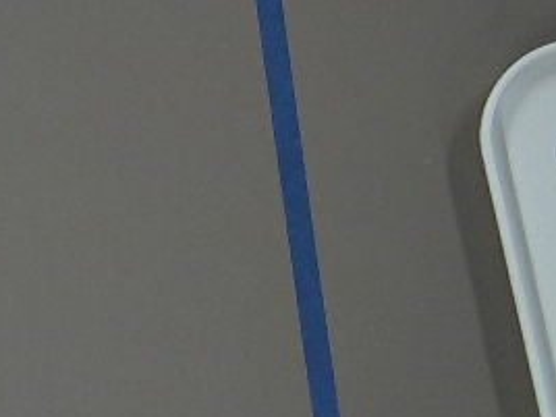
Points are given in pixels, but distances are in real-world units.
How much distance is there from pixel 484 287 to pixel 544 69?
84 mm

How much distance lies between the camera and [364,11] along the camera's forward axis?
0.366 m

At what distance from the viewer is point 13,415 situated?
368 millimetres

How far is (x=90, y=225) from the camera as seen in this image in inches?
14.37

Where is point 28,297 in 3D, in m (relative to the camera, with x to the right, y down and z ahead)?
(-0.096, 0.034, 0.365)

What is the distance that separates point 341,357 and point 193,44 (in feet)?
0.430

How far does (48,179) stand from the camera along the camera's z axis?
36.3 centimetres

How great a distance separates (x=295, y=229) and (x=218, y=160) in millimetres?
39

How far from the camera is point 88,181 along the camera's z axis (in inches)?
14.33

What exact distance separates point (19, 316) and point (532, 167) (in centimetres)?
20.1

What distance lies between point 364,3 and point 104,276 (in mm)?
143

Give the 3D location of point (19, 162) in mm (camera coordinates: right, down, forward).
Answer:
(-99, -17, 362)

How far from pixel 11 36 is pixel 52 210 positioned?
69mm

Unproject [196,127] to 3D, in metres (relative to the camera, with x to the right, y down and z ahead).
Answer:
(-0.031, -0.031, 0.365)

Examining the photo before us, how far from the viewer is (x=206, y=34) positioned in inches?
14.30

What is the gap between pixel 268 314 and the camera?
371mm

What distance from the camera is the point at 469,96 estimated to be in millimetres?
370

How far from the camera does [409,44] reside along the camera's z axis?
368mm
